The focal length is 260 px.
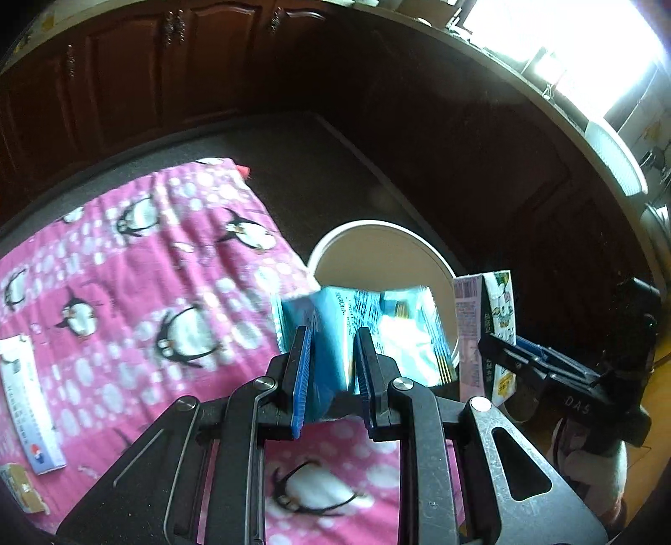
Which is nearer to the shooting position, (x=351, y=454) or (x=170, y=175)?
(x=351, y=454)

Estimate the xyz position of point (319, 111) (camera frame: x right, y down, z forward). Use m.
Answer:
(-0.076, -0.930, 1.265)

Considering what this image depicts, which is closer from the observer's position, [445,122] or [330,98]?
[445,122]

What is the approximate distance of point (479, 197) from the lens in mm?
830

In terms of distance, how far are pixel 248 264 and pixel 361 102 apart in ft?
3.880

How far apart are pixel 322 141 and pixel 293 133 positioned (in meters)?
0.163

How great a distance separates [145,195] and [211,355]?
7.21 inches

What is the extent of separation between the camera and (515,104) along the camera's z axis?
21.23 inches

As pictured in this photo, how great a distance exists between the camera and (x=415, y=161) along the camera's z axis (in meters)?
0.992

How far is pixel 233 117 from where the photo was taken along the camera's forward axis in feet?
3.400

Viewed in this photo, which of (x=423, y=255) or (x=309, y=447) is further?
(x=423, y=255)

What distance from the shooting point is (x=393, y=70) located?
819mm

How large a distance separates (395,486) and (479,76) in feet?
3.420

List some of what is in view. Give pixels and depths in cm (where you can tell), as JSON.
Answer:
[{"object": "white toothpaste-style box", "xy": [29, 403]}, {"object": "small torn carton scrap", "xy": [21, 486]}, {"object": "pink penguin blanket", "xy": [126, 268], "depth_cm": 17.5}]

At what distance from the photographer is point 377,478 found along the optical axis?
136mm

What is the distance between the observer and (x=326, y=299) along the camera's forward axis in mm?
117

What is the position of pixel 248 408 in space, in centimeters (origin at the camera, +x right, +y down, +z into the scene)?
(-2.4, 3.7, 6.3)

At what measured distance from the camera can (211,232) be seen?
0.215m
